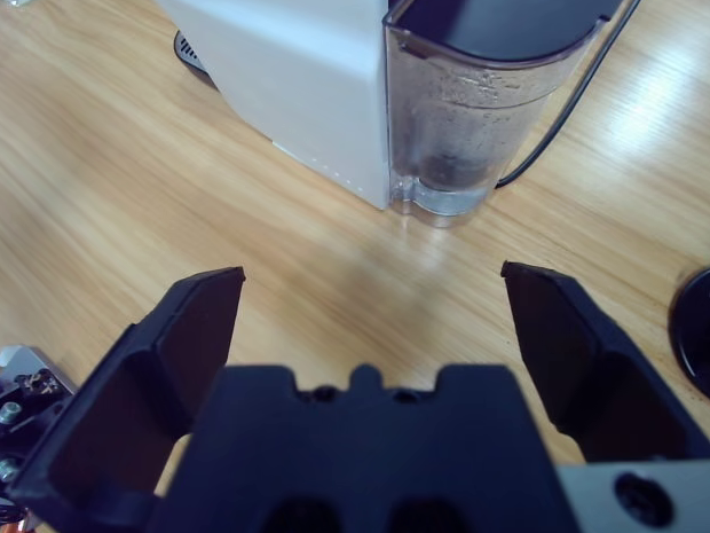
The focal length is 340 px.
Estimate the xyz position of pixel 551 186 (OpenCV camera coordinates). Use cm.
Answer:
(16.2, -6.6, 28.0)

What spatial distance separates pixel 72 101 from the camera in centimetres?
36.0

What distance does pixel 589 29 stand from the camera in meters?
0.12

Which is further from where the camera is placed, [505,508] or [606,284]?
[606,284]

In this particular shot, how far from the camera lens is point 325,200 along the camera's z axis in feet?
0.98

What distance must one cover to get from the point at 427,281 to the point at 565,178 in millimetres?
144

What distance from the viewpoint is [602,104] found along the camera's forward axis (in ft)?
0.96

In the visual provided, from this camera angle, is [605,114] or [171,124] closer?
[605,114]

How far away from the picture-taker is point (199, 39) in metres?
0.23

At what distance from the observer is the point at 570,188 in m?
0.28

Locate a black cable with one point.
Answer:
[569, 106]

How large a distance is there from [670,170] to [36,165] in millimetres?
582

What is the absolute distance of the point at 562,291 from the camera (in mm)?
86

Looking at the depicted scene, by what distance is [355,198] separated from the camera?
29.7 cm

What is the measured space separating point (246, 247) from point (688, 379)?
356mm

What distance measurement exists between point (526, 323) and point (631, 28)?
1.238ft

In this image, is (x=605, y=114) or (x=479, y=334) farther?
(x=605, y=114)

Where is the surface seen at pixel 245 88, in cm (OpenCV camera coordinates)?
(-7.8, -12.7, 25.4)
